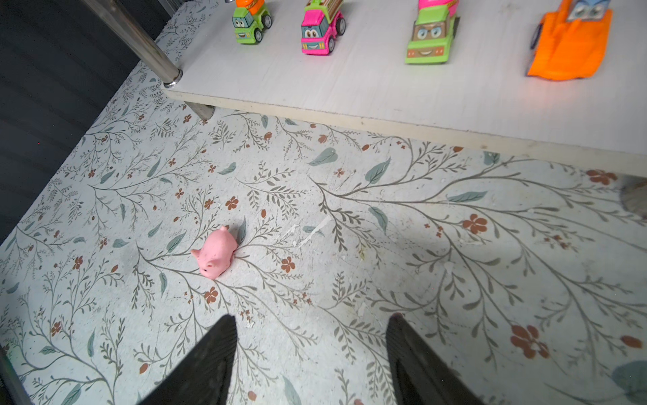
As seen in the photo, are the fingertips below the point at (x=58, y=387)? no
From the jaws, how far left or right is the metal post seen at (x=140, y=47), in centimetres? left by 19
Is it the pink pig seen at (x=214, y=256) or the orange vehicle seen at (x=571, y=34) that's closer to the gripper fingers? pink pig
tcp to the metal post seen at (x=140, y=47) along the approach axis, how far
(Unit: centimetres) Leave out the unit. 25
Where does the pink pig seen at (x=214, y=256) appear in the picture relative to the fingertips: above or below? above
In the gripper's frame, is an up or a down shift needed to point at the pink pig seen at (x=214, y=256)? down
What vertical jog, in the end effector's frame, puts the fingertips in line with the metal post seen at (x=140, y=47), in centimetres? up by 12
